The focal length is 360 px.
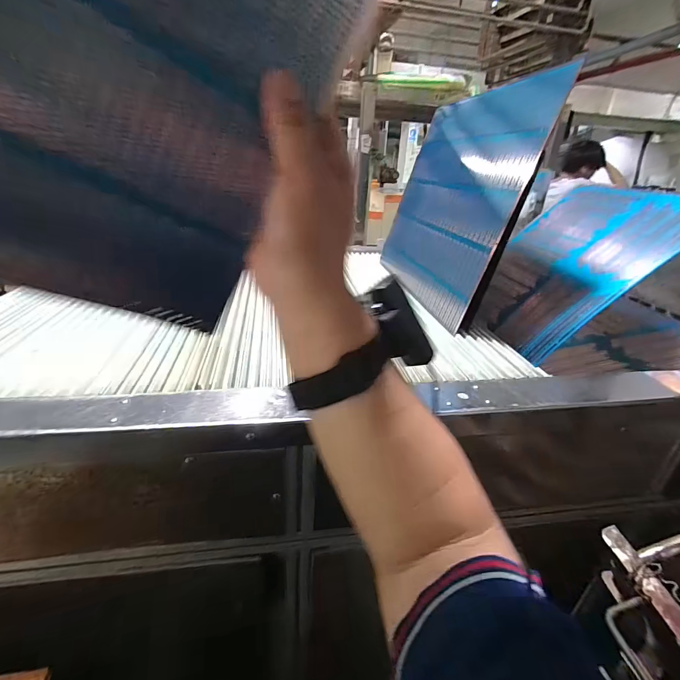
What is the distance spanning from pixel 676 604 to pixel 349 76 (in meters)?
1.30

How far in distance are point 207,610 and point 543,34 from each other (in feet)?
6.15

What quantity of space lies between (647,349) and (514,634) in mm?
660

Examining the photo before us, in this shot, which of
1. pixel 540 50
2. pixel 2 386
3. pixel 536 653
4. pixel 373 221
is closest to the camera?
pixel 536 653

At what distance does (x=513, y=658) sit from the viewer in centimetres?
19.1

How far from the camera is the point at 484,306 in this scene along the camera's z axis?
2.227 feet

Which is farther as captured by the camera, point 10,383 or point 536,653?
point 10,383

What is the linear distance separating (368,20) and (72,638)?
1584mm

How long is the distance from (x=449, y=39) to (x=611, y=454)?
1.58 m

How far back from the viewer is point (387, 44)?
4.599 feet

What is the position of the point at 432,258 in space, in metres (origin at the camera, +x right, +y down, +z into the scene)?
(0.185, -0.164, 0.725)

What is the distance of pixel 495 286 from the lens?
672mm

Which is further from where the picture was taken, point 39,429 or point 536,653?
point 39,429

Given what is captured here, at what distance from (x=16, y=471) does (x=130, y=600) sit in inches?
24.69

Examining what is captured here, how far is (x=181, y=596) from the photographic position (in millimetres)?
675

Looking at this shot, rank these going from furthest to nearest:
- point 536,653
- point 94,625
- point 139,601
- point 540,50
point 540,50
point 139,601
point 94,625
point 536,653

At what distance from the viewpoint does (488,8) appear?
1.29 metres

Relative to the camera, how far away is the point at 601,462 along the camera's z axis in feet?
1.87

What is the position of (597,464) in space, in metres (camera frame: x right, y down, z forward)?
(0.405, 0.196, 0.573)

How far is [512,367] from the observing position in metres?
0.50

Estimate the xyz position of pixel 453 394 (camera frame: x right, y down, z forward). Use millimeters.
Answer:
(132, 63, 423)

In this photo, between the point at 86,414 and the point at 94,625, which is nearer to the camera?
the point at 86,414

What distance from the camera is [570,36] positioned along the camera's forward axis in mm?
1190
